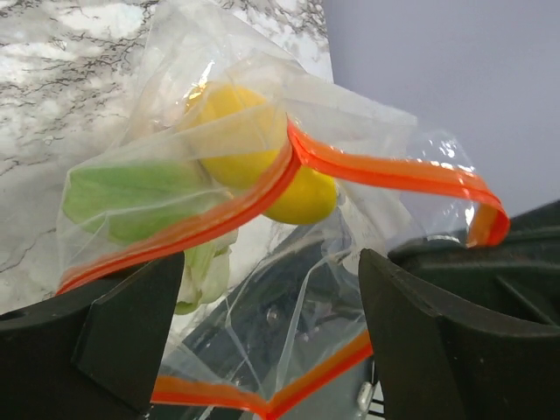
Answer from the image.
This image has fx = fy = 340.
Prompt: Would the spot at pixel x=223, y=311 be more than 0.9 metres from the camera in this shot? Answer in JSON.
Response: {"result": false}

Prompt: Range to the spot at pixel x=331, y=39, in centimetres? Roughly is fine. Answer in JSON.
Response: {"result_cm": 64}

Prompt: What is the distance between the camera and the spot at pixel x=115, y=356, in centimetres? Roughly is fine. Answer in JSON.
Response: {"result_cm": 9}

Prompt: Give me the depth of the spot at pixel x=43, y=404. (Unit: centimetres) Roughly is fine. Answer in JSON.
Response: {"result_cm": 7}

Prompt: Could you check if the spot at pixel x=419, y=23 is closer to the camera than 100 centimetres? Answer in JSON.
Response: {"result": true}

